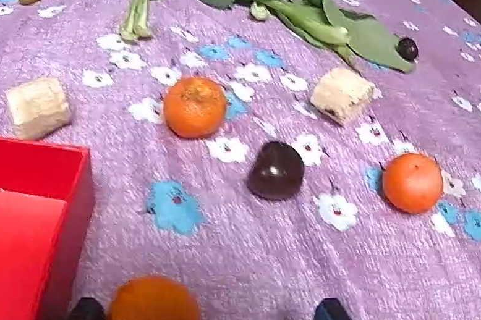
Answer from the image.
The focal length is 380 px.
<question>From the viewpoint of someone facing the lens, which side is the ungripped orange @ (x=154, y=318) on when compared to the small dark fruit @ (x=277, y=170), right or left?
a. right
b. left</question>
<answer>a</answer>
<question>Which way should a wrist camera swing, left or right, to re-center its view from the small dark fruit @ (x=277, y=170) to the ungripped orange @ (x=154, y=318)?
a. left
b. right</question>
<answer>a</answer>
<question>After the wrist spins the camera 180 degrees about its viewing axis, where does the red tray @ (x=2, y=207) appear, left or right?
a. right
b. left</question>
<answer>a</answer>
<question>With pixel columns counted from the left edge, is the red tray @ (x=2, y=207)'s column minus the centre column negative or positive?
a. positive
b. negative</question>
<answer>b</answer>
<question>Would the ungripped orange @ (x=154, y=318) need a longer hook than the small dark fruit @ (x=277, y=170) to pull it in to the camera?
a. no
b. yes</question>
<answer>a</answer>
